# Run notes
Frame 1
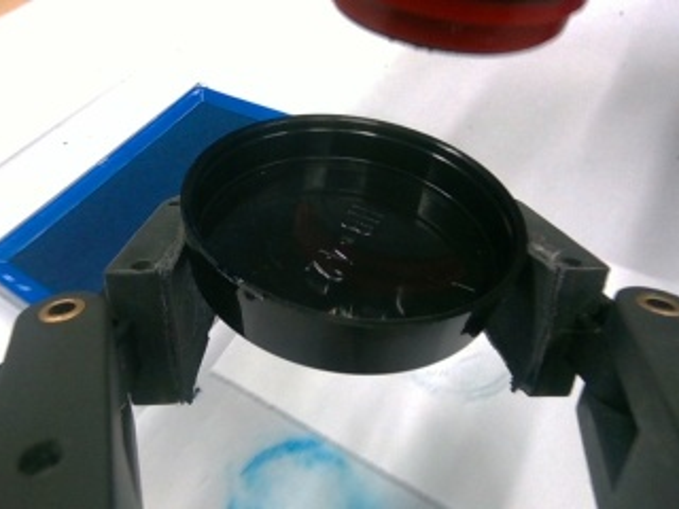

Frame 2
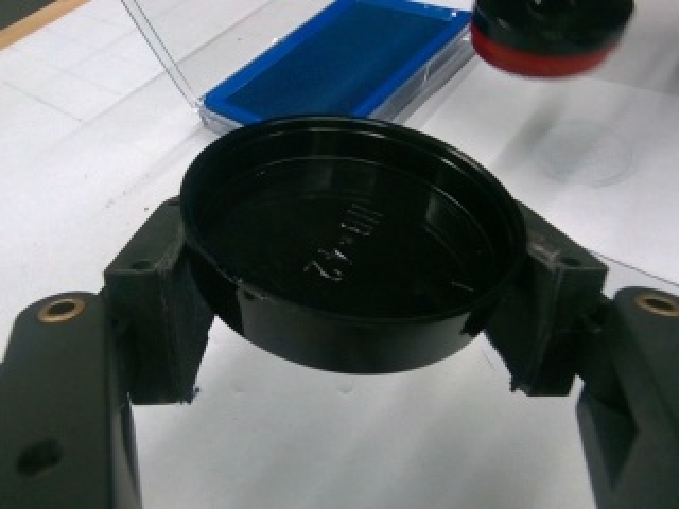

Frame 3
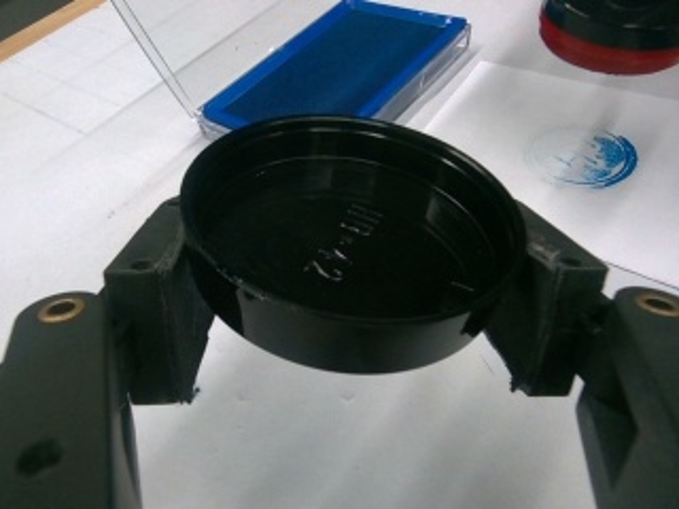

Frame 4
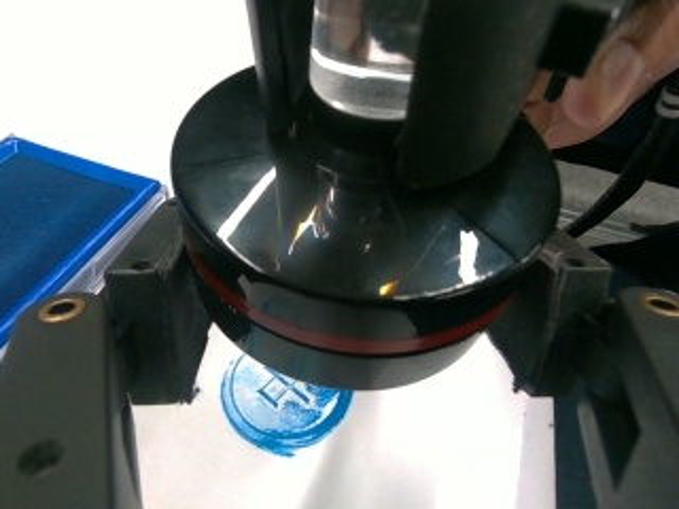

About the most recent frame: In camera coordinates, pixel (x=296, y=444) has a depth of 14.5 cm.
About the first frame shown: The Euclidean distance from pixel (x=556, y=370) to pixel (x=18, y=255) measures 19.1 cm.
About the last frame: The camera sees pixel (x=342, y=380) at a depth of 7.7 cm.
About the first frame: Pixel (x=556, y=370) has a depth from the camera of 6.9 cm.
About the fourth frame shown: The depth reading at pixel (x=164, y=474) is 13.4 cm.
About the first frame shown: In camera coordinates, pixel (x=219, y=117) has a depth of 22.2 cm.
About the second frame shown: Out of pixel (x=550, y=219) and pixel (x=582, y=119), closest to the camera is pixel (x=550, y=219).
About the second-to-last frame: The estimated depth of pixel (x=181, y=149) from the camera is 24.9 cm.
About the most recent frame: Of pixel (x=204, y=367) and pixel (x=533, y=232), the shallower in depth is pixel (x=533, y=232).
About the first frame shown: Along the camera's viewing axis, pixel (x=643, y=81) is 24.3 cm out.
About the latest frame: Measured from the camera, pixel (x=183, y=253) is 8.3 cm away.
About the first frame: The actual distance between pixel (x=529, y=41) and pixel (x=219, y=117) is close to 16.9 cm.
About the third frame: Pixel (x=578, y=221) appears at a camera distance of 18.6 cm.
